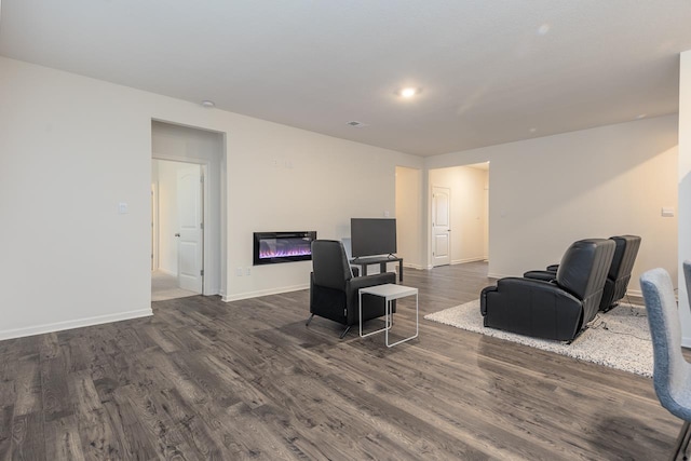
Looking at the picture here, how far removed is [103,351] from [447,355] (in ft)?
10.1

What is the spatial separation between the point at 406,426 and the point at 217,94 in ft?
13.3

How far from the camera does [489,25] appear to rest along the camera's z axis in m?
2.62

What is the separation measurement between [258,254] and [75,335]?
7.76 feet

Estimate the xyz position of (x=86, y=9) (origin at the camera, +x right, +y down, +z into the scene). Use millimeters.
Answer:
(-1932, -1654, 2480)

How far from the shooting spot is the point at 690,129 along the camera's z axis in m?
3.06

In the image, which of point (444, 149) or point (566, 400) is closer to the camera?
point (566, 400)

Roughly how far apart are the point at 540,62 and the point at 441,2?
1469 mm

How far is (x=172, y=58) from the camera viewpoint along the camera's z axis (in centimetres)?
322

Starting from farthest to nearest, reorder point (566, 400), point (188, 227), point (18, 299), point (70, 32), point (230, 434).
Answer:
1. point (188, 227)
2. point (18, 299)
3. point (70, 32)
4. point (566, 400)
5. point (230, 434)

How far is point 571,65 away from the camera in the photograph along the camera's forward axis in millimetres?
3266

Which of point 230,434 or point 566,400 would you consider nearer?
point 230,434

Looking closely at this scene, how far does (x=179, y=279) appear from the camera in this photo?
19.1 feet

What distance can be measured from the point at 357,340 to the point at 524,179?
4995mm

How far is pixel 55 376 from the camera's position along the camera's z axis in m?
2.50

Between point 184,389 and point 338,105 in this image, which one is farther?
point 338,105

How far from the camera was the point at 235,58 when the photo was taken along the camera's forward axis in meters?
3.21

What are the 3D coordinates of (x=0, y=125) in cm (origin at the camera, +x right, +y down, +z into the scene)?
(-334, -102, 322)

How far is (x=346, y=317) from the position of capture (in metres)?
3.35

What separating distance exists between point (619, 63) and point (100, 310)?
605cm

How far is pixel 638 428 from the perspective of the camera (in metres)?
1.87

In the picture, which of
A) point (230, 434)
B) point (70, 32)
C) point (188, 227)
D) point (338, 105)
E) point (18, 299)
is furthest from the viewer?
point (188, 227)

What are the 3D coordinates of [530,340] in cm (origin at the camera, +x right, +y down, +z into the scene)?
(179, 107, 321)
